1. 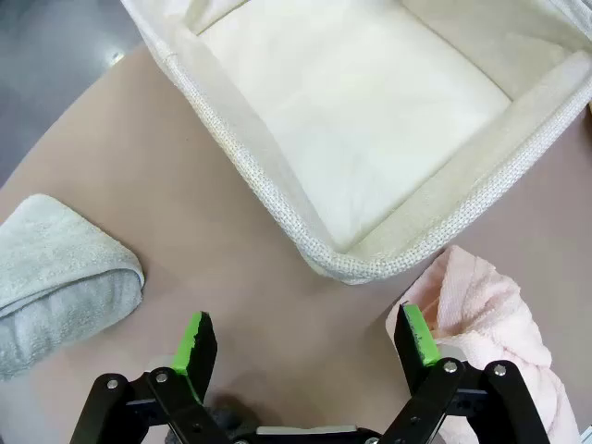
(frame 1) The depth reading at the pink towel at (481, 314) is 6 inches.
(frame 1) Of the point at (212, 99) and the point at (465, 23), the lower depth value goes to the point at (212, 99).
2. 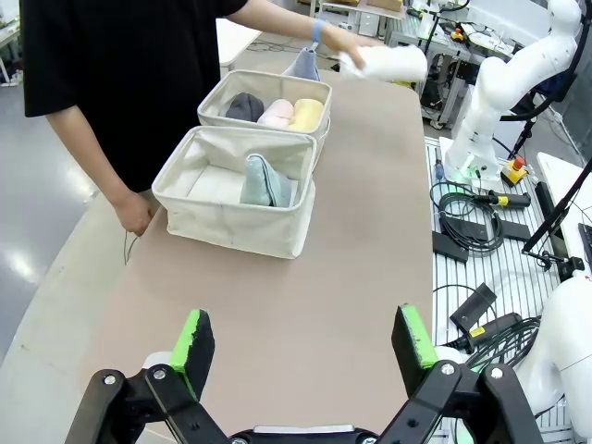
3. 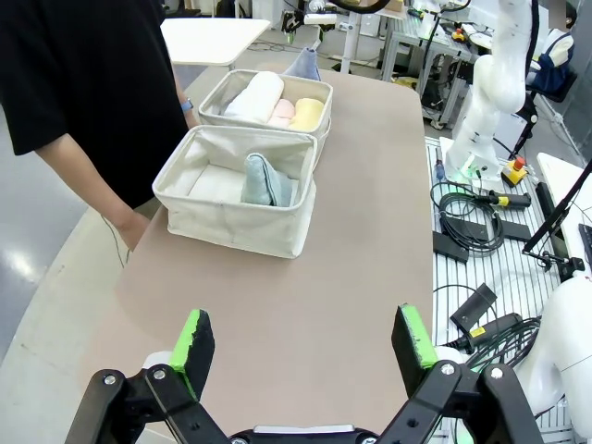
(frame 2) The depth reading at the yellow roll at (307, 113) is 31 inches.
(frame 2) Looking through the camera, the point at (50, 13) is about 16 inches away.
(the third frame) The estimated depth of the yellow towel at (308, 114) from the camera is 31 inches.
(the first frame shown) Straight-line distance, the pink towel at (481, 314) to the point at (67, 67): 87 inches.
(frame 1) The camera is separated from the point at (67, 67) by 59 inches.
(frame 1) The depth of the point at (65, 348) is 11 inches.
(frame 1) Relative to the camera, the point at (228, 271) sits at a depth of 10 inches.
